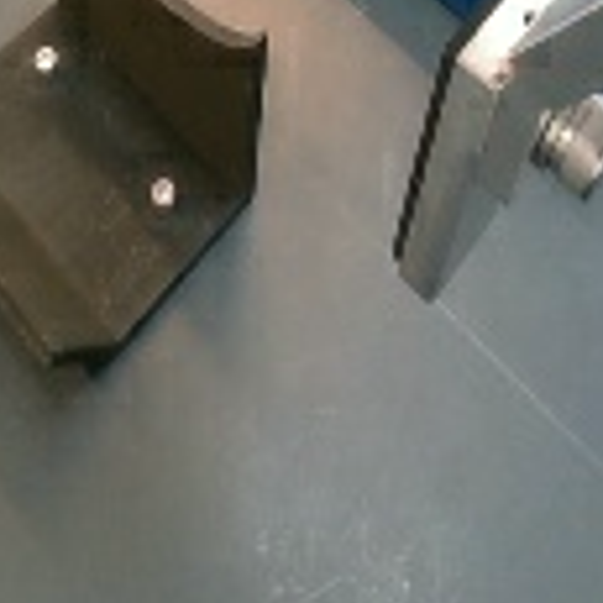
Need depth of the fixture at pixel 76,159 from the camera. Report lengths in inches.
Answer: Estimated at 13.0 in.
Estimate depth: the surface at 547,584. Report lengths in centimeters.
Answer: About 29.8 cm from the camera.
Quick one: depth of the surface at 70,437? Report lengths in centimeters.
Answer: I'd estimate 29.5 cm.
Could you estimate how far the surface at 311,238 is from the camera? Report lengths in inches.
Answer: 13.3 in or so.
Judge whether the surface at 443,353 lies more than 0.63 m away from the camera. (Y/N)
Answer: N
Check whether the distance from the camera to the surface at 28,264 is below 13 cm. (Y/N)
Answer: N
